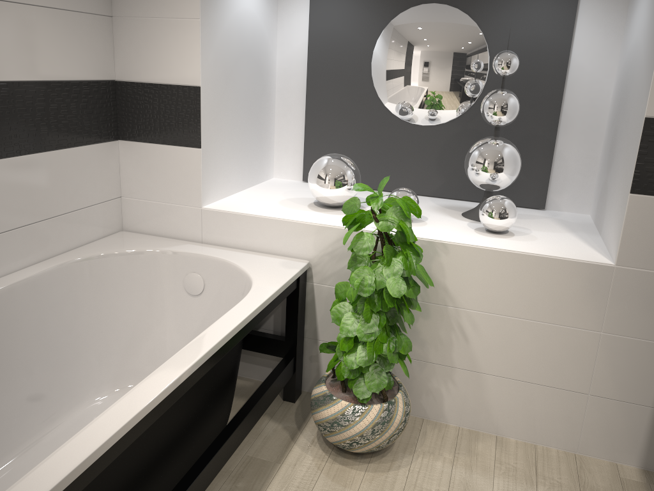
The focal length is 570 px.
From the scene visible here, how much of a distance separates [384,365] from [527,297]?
64 cm

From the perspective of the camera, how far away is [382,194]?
228 cm

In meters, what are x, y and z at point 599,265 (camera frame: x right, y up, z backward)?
(1.05, -0.15, -2.18)

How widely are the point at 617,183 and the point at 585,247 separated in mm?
289

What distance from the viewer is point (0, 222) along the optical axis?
2149 millimetres

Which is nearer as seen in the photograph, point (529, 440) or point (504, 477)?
point (504, 477)

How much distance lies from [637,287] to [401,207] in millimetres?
951

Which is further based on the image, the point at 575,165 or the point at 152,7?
the point at 575,165

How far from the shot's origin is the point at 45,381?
2.29 m

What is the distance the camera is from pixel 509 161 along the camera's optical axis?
8.47 ft

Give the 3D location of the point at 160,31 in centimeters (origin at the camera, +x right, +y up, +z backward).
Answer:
(-74, 87, -252)

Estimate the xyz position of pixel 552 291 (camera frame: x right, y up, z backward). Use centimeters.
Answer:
(90, -26, -226)

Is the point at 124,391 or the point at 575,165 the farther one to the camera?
the point at 575,165

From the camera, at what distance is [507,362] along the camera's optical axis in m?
2.39

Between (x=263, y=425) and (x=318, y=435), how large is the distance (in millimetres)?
247

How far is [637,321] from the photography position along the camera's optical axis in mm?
2182

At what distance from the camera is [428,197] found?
313 cm

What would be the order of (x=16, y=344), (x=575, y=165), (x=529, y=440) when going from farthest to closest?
(x=575, y=165) > (x=529, y=440) > (x=16, y=344)

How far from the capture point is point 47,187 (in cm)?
234

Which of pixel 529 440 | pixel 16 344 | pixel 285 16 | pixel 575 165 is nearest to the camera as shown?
pixel 16 344

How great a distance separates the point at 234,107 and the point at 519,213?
1.54 meters

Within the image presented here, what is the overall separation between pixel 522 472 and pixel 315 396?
34.6 inches

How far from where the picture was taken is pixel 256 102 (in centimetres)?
308
